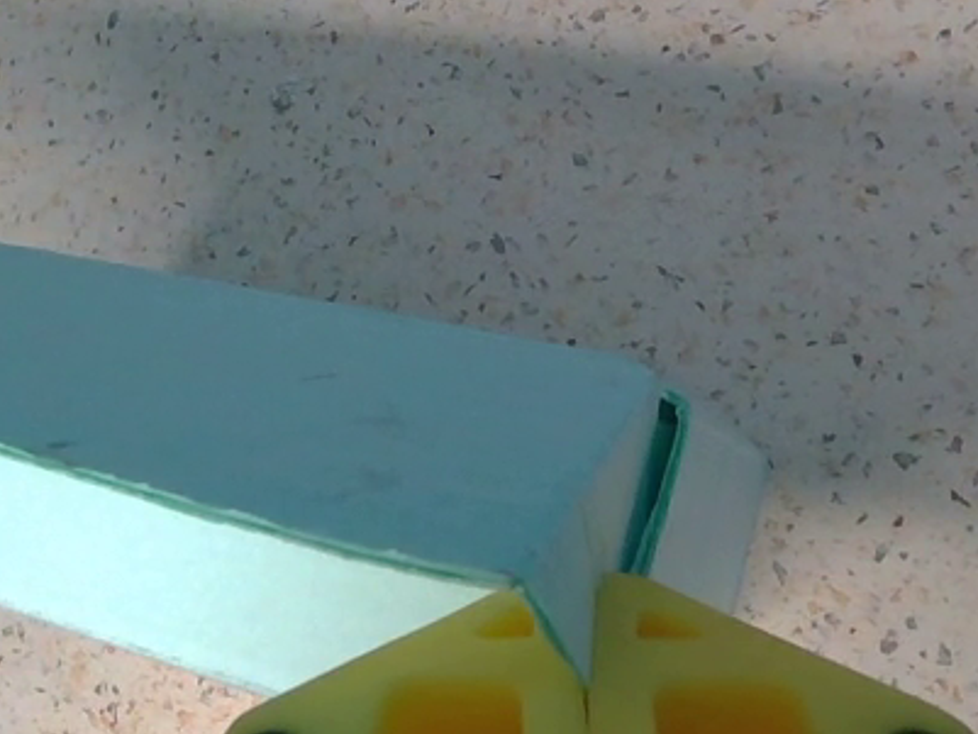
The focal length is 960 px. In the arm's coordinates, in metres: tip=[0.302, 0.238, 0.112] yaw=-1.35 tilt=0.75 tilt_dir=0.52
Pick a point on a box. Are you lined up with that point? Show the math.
Box: at (235, 484)
Spot straight below the gripper: (714, 577)
Offset right in the picture ≈ -0.035 m
Offset up in the picture ≈ 0.014 m
Picture right, in the arm's axes = (cos(yaw), sin(yaw)) = (cos(-1.35), sin(-1.35)) = (0.219, -0.976)
Picture up, in the arm's axes = (-sin(yaw), cos(yaw)) = (0.976, 0.219)
Move = offset right × picture right + offset up × picture up = -0.035 × (0.219, -0.976) + 0.014 × (0.976, 0.219) = (0.006, 0.037) m
Target = tip + move = (0.302, 0.238) + (0.006, 0.037) = (0.308, 0.275) m
Length of the move = √(0.006² + 0.037²) = 0.037 m
Lined up (within 0.02 m)? 0.037 ≥ 0.02, so no
